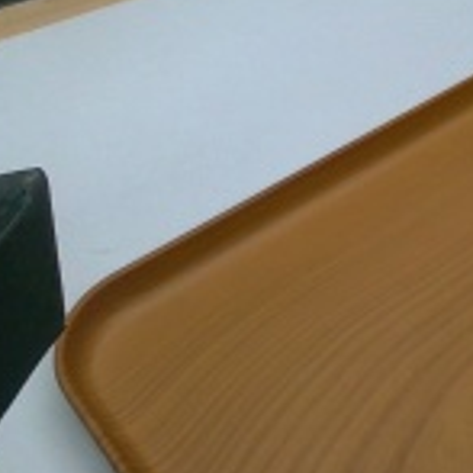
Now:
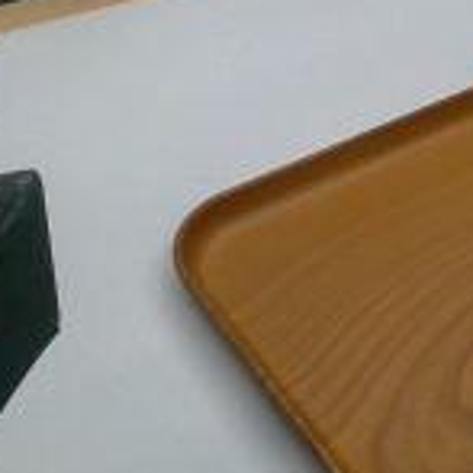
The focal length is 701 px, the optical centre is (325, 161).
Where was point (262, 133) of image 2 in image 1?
[166, 186]
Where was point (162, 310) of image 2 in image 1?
[45, 429]
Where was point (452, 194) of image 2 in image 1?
[380, 247]
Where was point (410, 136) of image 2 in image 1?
[331, 179]
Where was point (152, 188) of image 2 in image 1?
hidden
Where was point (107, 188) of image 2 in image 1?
out of view
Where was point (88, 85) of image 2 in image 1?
out of view
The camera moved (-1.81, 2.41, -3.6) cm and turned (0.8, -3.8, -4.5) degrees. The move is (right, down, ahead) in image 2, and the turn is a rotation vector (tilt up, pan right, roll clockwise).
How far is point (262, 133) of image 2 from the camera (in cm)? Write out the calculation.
Same point in image 1: (166, 186)
Lens distortion: small
Corrected for the turn = (166, 186) rotated by (-0.8, 3.8, 4.5) degrees = (212, 185)
Shift in y = 185 - 133 = 52 px
Pixels from centre = 185 - 161 = 24 px
Depth = (focal length · move down - pixels from centre · move ahead) / shift = (701 · 2.41 - 24 · (-3.6)) / 52 = (1689.41 - (-86.4)) / 52 = 1775.81 / 52 = 34.2 cm
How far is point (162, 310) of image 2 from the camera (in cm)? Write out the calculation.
Same point in image 1: (45, 429)
Lens distortion: small
Corrected for the turn = (45, 429) rotated by (-0.8, 3.8, 4.5) degrees = (76, 413)
Shift in y = 413 - 310 = 103 px
Pixels from centre = 413 - 161 = 252 px
Depth = (focal length · move down - pixels from centre · move ahead) / shift = (701 · 2.41 - 252 · (-3.6)) / 103 = (1689.41 - (-907.2)) / 103 = 2596.61 / 103 = 25.2 cm
